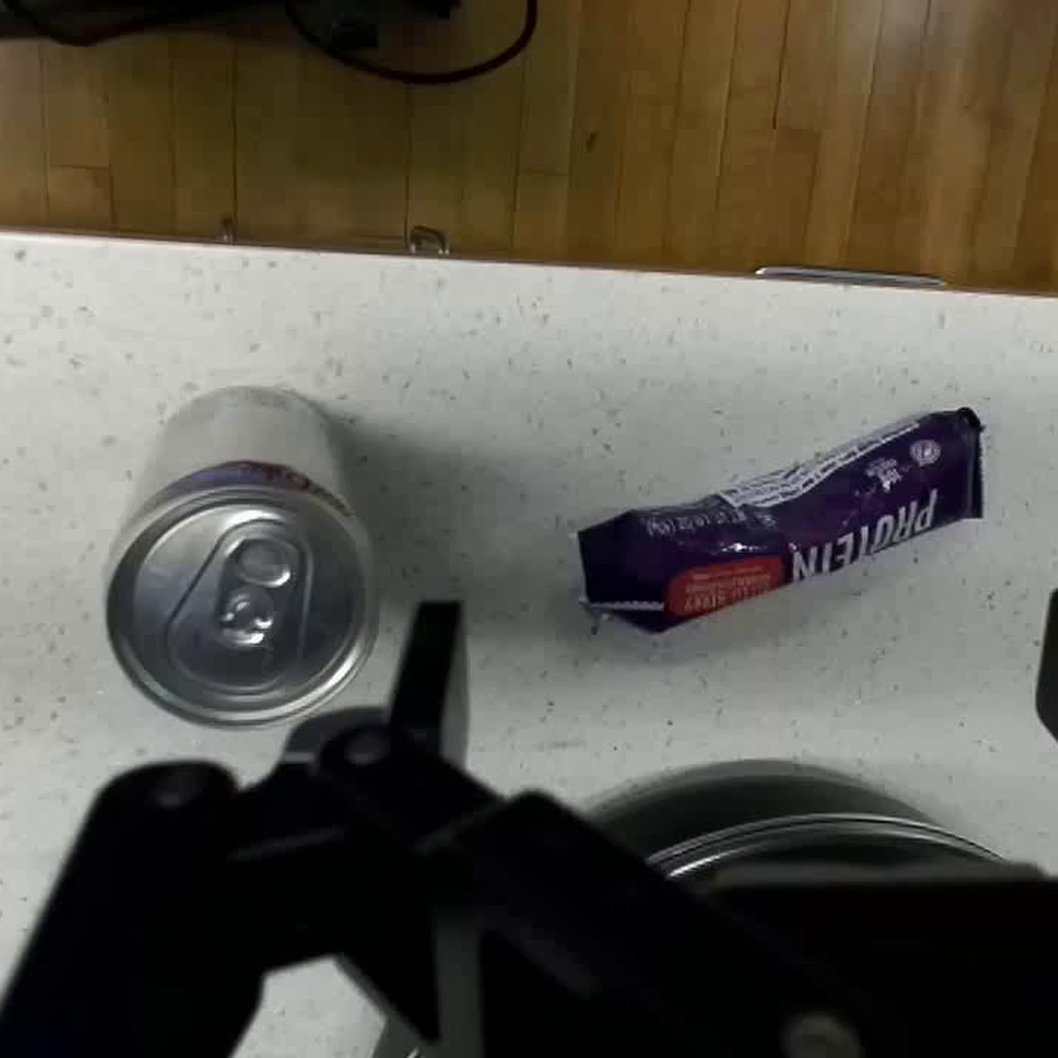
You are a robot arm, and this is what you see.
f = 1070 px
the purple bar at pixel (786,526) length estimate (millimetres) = 140
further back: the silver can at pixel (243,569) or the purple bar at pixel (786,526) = purple bar
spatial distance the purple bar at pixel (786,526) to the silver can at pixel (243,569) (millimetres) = 185
